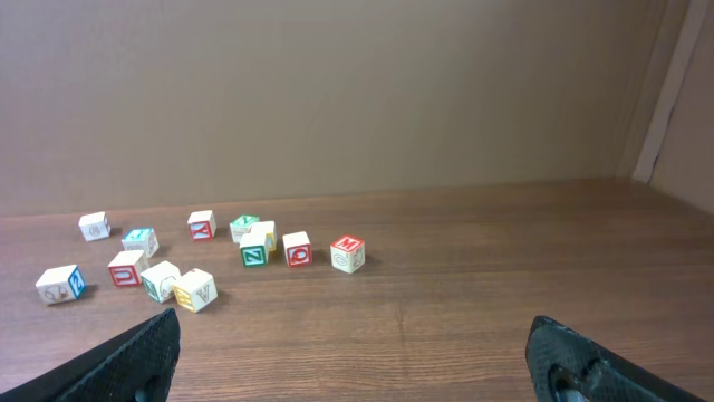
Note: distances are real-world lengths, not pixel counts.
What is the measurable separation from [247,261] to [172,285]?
0.09m

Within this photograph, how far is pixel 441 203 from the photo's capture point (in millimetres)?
573

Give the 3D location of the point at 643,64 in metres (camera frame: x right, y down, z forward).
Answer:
(0.456, -0.213, 0.564)

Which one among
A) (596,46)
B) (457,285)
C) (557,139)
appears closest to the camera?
(457,285)

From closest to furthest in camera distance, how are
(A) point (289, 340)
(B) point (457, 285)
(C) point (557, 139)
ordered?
(A) point (289, 340), (B) point (457, 285), (C) point (557, 139)

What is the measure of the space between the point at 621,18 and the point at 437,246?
17.58 inches

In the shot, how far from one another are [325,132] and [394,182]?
5.82 inches

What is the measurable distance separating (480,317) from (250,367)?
216 millimetres

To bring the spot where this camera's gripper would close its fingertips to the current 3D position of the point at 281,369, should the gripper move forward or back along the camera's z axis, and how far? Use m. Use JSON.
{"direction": "forward", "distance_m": 0.211}

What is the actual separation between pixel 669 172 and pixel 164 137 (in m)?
0.81

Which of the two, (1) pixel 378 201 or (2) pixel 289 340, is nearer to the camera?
(2) pixel 289 340

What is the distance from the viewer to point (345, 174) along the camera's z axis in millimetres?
621

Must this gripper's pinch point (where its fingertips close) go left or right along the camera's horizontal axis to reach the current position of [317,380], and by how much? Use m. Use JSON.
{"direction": "left", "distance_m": 0.029}

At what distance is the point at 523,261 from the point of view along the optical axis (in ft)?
1.39

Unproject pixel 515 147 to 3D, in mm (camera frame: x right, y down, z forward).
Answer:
(276, -88, 614)

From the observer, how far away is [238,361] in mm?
316

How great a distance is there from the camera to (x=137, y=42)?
520 mm

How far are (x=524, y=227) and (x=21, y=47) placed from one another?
75.7 centimetres

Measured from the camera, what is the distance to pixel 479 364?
300mm

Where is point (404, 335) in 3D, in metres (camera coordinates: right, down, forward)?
(0.047, 0.125, 0.333)

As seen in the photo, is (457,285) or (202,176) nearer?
(457,285)

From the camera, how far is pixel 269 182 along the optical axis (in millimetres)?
621

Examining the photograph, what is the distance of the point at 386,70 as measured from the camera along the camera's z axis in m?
0.55

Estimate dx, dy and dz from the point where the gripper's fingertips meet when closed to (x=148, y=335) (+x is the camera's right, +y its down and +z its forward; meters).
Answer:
(-0.046, -0.004, -0.014)

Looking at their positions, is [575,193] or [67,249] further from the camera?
[575,193]

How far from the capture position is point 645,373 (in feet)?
0.21

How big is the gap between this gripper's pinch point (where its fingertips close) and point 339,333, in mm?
261
